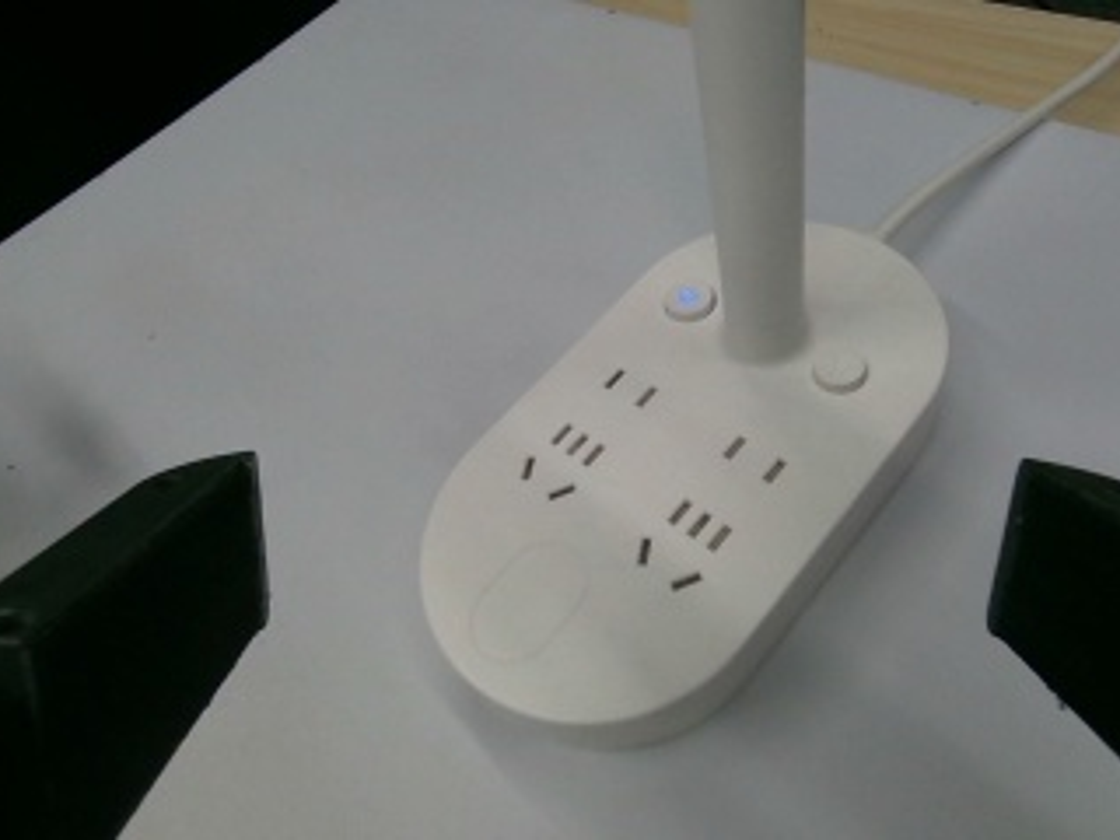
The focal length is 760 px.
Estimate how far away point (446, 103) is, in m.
0.400
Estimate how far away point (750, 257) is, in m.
0.188
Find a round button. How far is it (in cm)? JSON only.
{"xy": [691, 299], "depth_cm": 23.9}
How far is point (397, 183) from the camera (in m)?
0.371
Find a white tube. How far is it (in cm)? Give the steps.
Pixel: (754, 281)
Opposite edges: (712, 180), (803, 180)
Span in the image = 803 - 712 = 91 px
True span: about 2.1 cm
Distance = focal length * true span / span in the image = 760 * 2.1 / 91 = 17.5 cm
